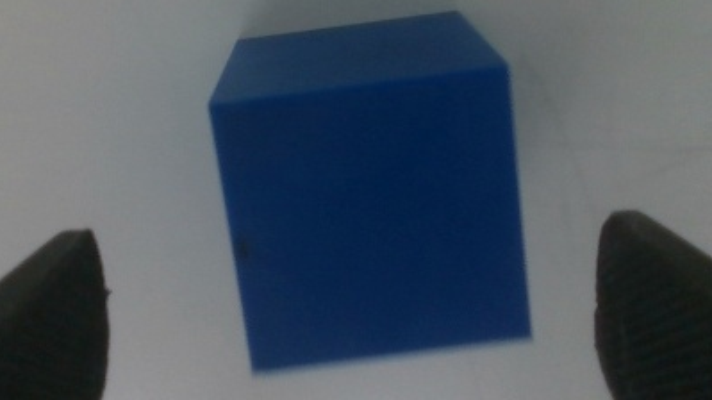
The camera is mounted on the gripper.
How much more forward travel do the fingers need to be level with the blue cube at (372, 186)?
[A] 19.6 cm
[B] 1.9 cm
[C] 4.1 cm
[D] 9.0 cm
B
